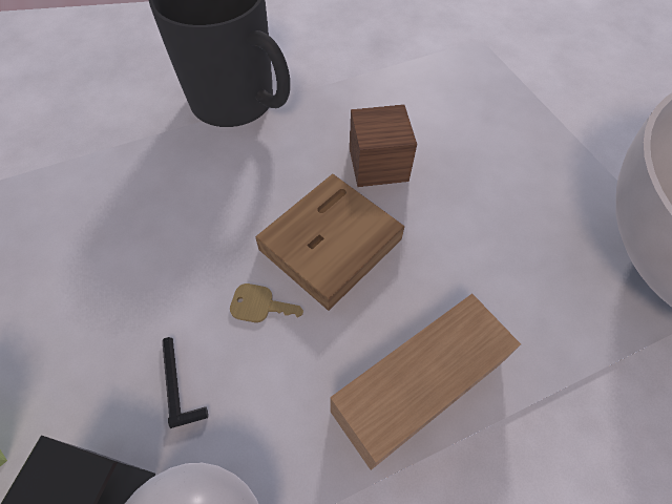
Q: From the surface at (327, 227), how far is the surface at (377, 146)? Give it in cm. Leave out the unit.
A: 6.5
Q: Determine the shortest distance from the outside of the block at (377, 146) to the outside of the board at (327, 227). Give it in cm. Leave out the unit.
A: 1.3
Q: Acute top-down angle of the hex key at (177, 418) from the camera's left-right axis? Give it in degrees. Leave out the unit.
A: 74
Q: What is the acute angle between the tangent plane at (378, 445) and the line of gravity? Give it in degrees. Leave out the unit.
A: 90
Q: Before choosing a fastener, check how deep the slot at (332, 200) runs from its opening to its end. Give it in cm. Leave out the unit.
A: 0.5
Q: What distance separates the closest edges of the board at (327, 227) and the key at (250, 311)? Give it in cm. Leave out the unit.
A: 1.1
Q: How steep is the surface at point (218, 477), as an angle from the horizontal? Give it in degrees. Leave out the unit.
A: 64
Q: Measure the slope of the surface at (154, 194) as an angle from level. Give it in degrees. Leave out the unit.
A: 0
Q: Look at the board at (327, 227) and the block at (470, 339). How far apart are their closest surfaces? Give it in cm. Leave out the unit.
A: 5.1
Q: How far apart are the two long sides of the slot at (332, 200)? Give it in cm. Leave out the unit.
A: 0.6
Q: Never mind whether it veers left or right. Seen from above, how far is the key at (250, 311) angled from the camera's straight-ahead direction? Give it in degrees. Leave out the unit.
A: 79
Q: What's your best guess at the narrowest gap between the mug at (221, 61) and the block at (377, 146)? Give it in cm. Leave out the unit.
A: 4.8
